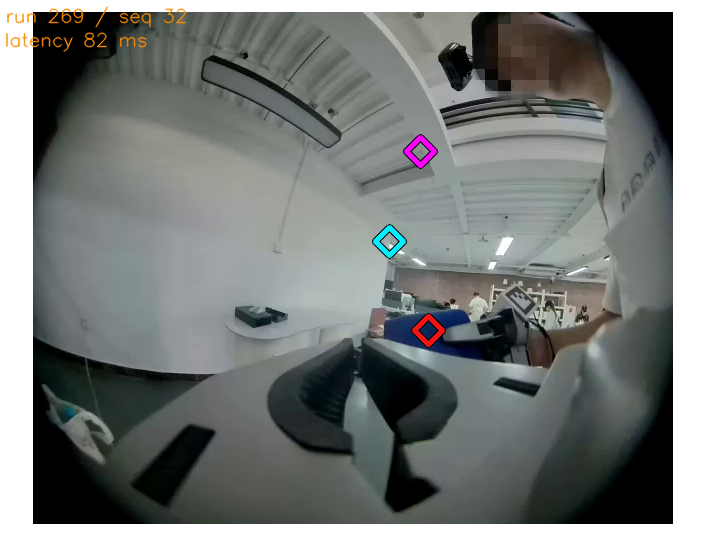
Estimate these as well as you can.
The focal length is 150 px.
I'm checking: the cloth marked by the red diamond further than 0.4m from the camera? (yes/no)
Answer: No
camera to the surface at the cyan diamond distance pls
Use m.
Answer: 2.77m
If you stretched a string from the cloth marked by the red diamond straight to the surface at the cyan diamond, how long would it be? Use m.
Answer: 2.69m
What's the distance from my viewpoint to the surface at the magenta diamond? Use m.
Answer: 1.32m
